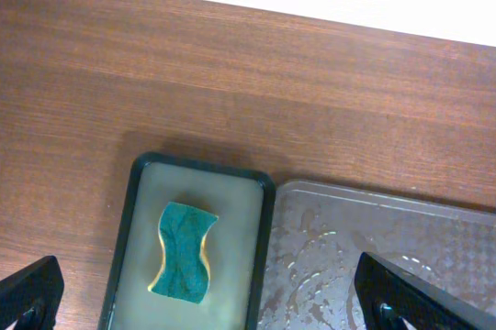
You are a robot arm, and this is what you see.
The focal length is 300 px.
For the fingers to line up with the sponge seen at (180,282), the hand should shift 1.5 inches to the left.
The estimated depth of the sponge seen at (180,282) from the camera is 14.6 inches.
